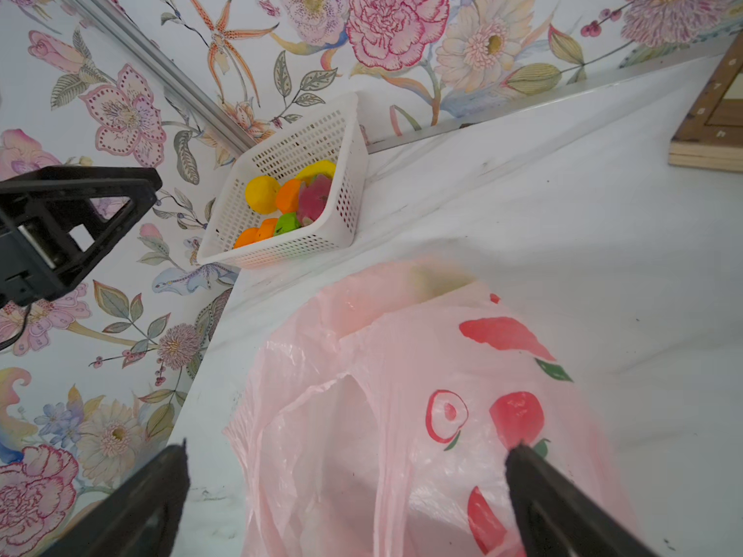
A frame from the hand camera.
Input: Where does the pink plastic bag located at column 402, row 379 sit, left or right, with respect to the gripper?
1. right 2. left
Output: 1
Input: How much do the fingers need to go left or right to get in line with the chessboard located at column 721, row 141?
1. left by 31.0 centimeters 2. right by 31.0 centimeters
Output: 2
Input: wrist view, how much up or down to line the jaws with the chessboard located at column 721, row 141?
1. up by 6.3 centimeters 2. down by 6.3 centimeters
Output: 1
Input: How far should I advance the hand so its fingertips are level with the chessboard located at column 721, row 141?
1. 13.2 centimeters 2. 23.0 centimeters
Output: 2
